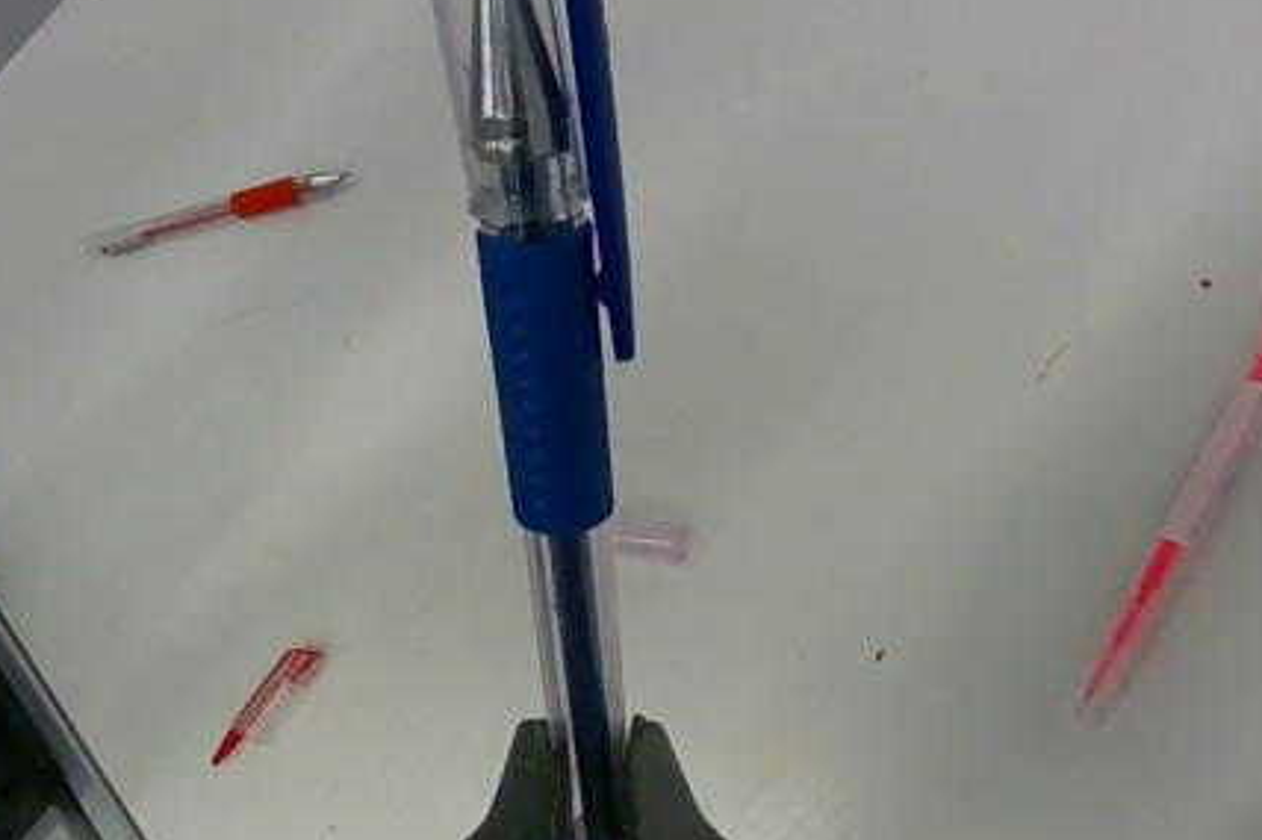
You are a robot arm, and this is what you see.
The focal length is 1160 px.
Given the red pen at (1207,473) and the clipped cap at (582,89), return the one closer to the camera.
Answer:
The clipped cap
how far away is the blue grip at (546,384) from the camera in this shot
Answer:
~10 centimeters
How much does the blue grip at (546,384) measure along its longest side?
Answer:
~3 centimeters
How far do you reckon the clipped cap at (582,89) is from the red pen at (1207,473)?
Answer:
~26 centimeters
